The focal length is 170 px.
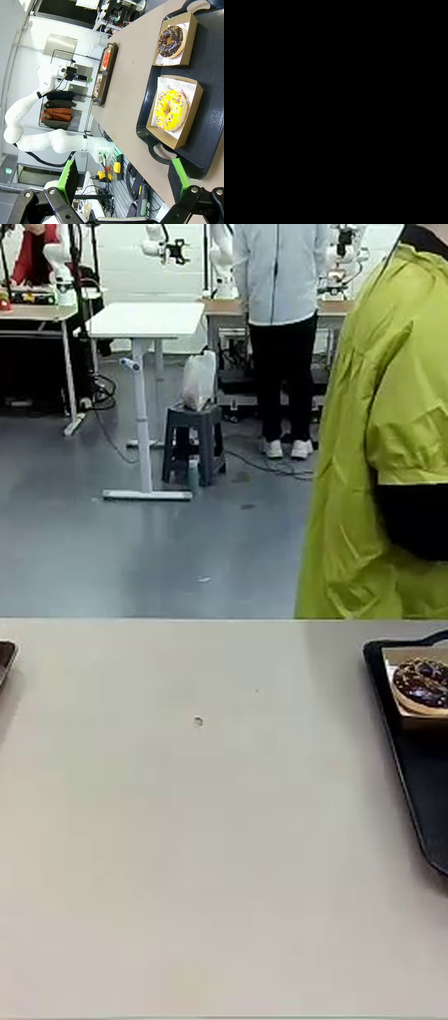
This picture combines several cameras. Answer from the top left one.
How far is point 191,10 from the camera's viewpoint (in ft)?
1.191

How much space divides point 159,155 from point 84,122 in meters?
4.338

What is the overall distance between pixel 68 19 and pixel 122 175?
4442mm

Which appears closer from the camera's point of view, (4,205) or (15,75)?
(4,205)

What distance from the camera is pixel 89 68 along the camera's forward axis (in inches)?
175.06

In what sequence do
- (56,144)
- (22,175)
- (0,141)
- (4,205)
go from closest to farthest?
(56,144) < (4,205) < (0,141) < (22,175)

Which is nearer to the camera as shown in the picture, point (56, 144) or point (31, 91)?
point (56, 144)

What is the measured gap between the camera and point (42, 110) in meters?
4.140

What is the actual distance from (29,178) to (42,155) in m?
0.839

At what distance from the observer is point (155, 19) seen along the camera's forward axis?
0.566 metres

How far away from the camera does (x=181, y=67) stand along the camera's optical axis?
38.8 cm

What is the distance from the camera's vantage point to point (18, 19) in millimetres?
3095

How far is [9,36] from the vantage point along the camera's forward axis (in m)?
3.024

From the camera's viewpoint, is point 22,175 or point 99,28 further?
point 22,175

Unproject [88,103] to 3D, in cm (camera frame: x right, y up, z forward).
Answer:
(-65.6, 23.6, 458.2)

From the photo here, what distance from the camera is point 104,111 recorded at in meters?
0.951

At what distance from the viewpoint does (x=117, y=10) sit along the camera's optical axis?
2897 millimetres

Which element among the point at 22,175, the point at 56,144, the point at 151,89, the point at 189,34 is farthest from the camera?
the point at 22,175

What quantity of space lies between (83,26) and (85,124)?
108.00 inches

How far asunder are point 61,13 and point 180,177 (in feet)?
16.276

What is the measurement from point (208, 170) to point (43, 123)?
4.463 metres

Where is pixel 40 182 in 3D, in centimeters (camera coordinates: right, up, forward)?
(-212.1, -202.6, 433.7)

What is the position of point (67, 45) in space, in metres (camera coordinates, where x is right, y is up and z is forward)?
(-1.190, 1.761, 4.155)
